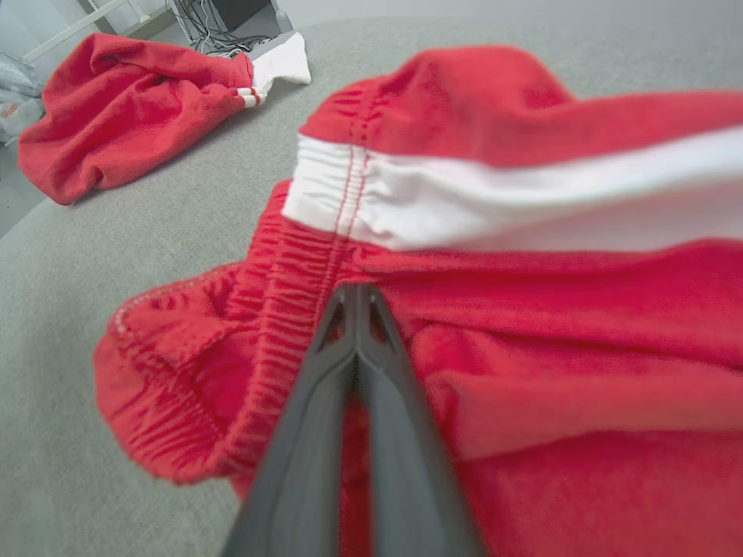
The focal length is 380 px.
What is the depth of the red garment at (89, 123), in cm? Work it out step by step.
True size ≈ 15.4 cm
Opposite edges: (21, 169), (197, 52)
Size in pixels = √((197 − 21)² + (169 − 52)²) = 211 px
Distance from the camera = focal length × true size / size in pixels = 380 × 15.4 / 211 = 27.7 cm
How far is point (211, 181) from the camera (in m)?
0.225
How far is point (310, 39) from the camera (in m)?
0.375
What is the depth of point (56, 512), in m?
0.129
